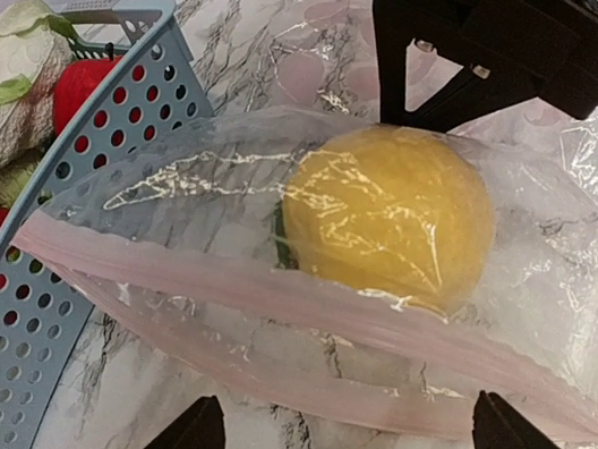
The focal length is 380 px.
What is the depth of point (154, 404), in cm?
15.9
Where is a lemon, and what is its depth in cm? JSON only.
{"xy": [389, 213], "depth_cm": 11.1}
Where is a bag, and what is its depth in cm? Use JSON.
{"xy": [182, 238], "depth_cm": 19.2}
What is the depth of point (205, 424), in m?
0.081
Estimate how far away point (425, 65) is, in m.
0.225
